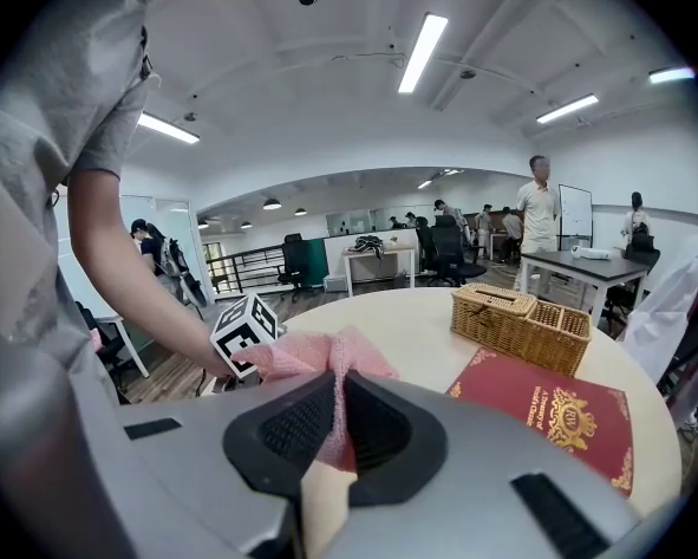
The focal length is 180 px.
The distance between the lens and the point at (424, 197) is 185 inches.
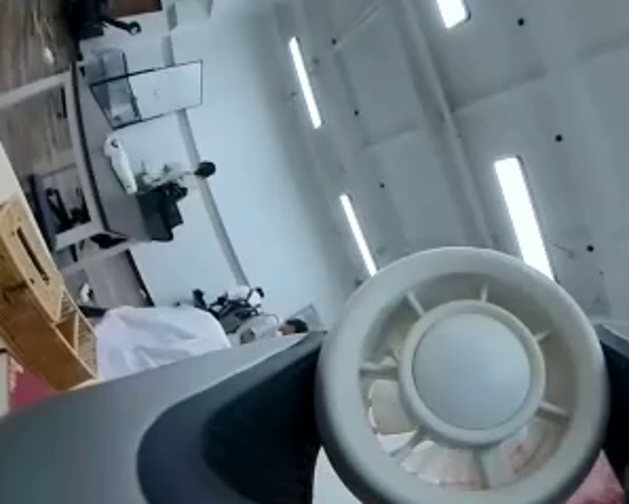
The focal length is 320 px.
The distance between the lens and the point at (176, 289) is 198 inches.
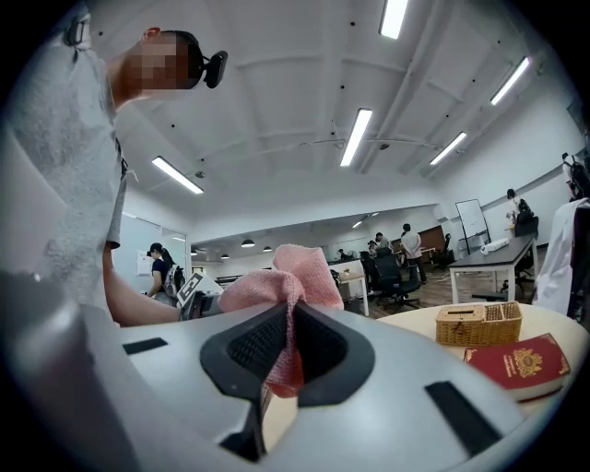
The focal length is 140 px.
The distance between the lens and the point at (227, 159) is 115 inches.
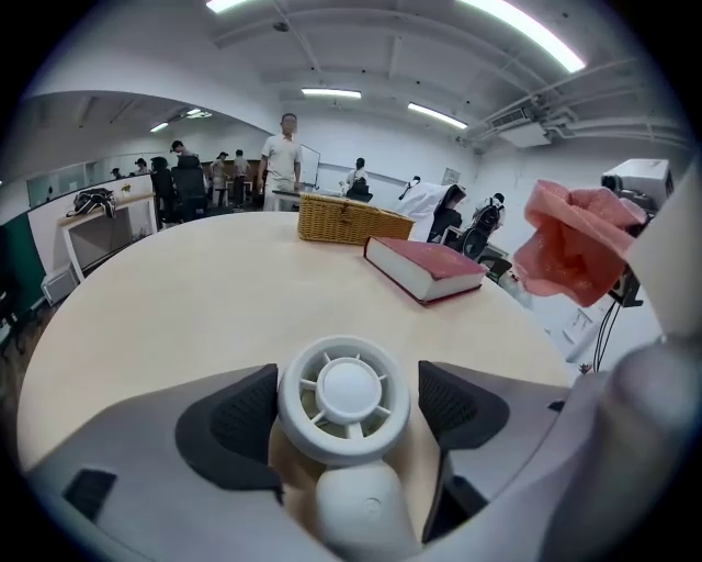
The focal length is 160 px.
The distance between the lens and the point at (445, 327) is 8 inches.
